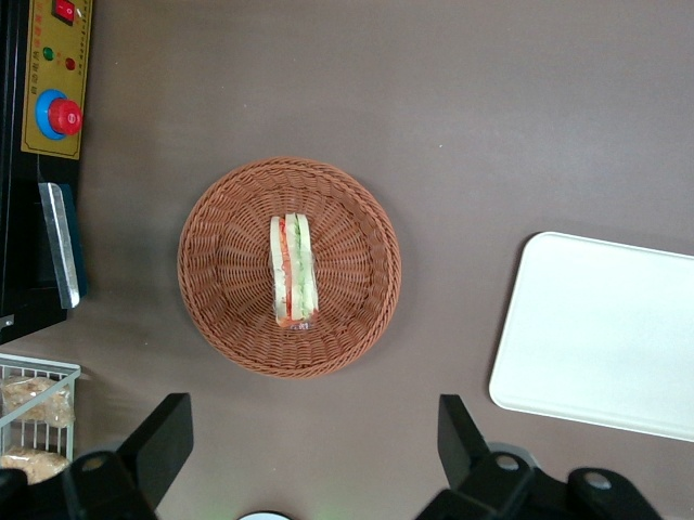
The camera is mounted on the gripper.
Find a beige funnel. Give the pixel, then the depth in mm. I can't tell, because I don't see any beige funnel.
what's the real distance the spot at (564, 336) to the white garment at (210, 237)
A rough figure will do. I can't see the white garment here.
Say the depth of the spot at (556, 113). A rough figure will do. The spot at (556, 113) lies at roughly 548 mm from the camera.
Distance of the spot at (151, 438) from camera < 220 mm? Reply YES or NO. YES
